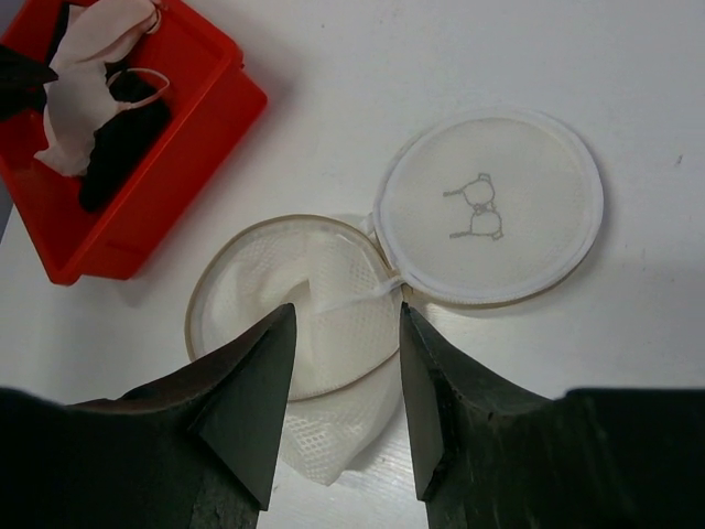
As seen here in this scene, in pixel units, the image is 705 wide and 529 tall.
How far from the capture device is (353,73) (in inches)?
16.63

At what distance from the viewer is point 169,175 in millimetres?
423

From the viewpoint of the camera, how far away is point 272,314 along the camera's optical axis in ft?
0.43

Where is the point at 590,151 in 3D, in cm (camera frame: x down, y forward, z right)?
(-8.0, 31.3, 16.7)

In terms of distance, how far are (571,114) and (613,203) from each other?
0.254 feet

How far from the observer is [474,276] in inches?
12.73

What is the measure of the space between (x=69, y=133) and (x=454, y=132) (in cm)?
45.0

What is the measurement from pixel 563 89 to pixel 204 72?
40.1 cm

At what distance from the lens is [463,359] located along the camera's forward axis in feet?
0.32

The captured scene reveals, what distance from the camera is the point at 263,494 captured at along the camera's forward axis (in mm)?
106

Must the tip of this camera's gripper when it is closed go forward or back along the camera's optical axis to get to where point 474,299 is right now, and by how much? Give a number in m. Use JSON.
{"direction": "forward", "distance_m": 0.169}

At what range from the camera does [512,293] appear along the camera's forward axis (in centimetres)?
30.9

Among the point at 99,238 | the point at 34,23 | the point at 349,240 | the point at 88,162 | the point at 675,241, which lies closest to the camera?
the point at 675,241

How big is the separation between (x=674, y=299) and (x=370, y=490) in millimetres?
247

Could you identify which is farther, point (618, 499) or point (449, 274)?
point (449, 274)

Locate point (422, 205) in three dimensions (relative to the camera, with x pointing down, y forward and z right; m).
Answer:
(-0.046, 0.357, 0.050)

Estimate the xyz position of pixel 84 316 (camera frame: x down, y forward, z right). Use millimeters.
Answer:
(65, 511, -330)

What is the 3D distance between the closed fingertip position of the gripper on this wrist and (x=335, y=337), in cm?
18.0

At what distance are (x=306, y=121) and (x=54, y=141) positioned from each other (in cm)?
31.8

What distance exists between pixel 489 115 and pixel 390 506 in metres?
0.31

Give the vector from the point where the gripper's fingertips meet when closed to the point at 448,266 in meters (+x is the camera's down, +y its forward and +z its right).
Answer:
(-0.015, 0.183, 0.072)

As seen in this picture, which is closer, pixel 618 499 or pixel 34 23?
pixel 618 499

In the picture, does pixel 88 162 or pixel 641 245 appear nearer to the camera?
pixel 641 245

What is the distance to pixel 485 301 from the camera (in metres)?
0.32

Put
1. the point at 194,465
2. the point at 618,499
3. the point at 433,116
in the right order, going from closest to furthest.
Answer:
the point at 618,499
the point at 194,465
the point at 433,116

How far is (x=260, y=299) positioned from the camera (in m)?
0.37

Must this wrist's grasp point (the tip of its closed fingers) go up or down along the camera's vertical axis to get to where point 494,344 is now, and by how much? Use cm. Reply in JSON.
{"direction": "down", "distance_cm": 4.0}
